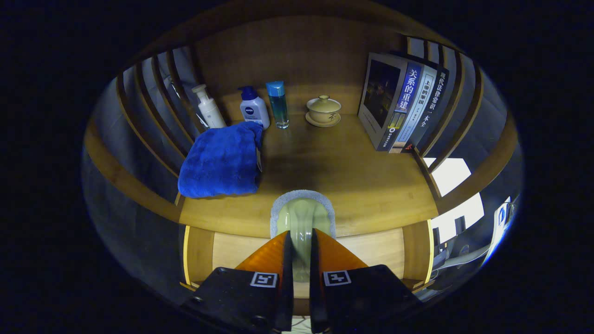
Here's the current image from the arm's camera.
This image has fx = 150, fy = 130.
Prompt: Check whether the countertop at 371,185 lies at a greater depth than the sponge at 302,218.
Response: yes

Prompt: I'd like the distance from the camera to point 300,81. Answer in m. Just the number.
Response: 0.309

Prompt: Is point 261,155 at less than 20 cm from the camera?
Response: no

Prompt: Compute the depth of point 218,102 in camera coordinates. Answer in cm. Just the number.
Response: 33.8

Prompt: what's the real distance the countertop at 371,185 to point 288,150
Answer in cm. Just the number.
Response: 18.6

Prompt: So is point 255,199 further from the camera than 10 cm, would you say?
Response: yes

